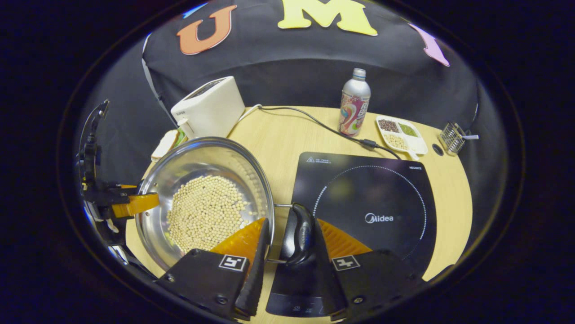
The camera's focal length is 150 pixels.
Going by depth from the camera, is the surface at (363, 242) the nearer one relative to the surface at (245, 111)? Yep
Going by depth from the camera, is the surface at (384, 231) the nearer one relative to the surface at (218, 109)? Yep
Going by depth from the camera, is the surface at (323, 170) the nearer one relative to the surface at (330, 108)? Yep
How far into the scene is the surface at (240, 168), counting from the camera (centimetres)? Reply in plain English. 20.0 centimeters from the camera.
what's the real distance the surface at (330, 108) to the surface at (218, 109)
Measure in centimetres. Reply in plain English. Straight line: 36.9 centimeters.
